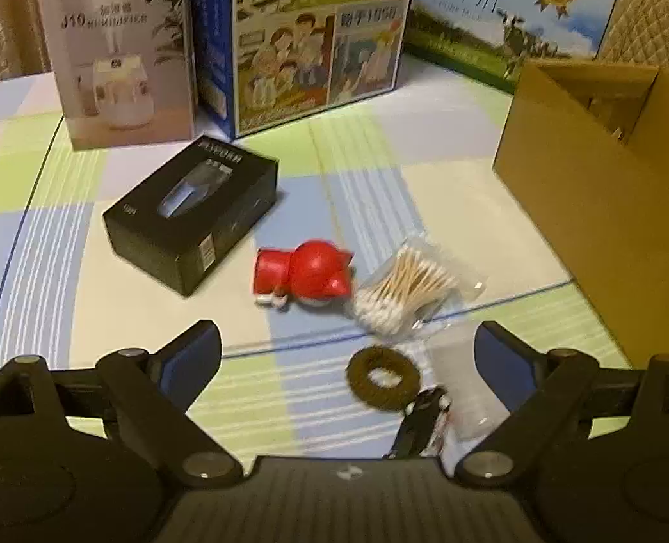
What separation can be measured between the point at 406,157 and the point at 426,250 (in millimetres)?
139

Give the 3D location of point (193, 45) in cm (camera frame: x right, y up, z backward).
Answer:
(-14.8, 22.7, -43.5)

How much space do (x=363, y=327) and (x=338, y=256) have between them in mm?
55

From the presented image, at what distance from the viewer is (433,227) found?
0.414 meters

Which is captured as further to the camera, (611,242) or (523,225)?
(523,225)

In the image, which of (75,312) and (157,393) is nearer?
(157,393)

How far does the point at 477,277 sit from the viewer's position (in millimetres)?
379

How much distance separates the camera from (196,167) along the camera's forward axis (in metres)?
0.370

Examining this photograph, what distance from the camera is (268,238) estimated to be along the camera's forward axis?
39.1 cm

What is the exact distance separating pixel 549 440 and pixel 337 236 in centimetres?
33.6

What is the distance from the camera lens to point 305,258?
1.074 feet

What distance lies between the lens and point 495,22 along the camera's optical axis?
52.7 cm

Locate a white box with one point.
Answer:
(122,47)

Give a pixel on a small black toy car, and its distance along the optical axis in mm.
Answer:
(422, 421), 273 mm

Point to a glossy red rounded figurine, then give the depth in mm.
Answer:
[308,281], 324 mm

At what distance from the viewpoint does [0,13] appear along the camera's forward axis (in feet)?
3.442

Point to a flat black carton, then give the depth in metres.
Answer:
(191,212), 0.339 metres

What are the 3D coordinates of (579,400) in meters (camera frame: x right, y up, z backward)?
(0.045, -0.025, -0.079)

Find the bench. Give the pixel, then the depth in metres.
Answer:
(41, 268), 0.344 metres

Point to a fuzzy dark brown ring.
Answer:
[384,375]

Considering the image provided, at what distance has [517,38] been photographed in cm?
52.3

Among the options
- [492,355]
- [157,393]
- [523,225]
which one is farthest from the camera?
[523,225]

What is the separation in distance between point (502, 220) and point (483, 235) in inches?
1.28
